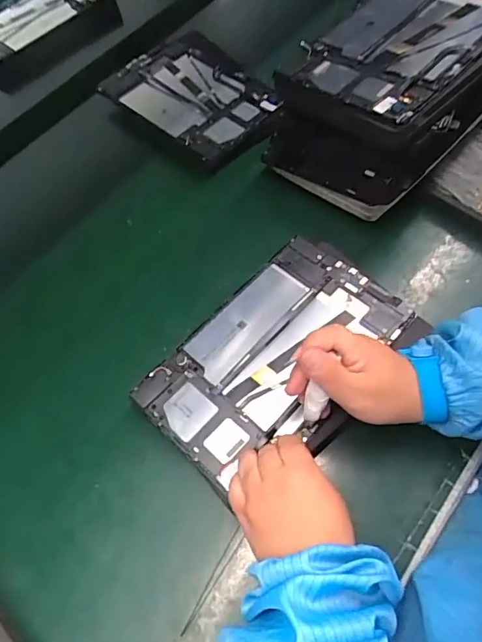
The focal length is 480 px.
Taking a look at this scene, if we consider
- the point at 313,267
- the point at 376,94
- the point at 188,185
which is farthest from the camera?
the point at 188,185

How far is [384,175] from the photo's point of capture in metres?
0.474

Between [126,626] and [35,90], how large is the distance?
33.14 inches

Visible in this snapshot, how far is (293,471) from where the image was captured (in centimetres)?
35.2

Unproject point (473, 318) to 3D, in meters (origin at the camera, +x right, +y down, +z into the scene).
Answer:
(0.184, -0.002, 0.380)

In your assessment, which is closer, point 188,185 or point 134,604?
point 134,604

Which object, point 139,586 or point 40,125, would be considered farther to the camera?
point 40,125

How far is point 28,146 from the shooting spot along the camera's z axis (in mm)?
782

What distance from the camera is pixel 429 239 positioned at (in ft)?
1.731

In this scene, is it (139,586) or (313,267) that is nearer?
(139,586)

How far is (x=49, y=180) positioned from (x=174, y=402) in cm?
58.6

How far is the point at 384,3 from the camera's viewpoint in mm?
485

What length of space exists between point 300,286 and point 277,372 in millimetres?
92

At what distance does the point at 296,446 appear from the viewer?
36.6 centimetres

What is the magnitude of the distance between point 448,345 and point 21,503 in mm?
390

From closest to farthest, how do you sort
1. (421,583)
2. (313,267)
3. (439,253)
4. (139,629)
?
1. (421,583)
2. (139,629)
3. (313,267)
4. (439,253)

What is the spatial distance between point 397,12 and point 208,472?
1.584 feet

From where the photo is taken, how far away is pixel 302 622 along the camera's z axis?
26.1cm

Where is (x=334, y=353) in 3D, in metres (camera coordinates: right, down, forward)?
(0.070, 0.024, 0.358)

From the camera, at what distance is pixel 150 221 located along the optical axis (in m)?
0.587

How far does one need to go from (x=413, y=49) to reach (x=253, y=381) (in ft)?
1.137

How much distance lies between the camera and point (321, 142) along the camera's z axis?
19.24 inches

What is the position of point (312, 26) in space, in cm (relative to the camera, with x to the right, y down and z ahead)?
(11.3, -46.8, 76.4)
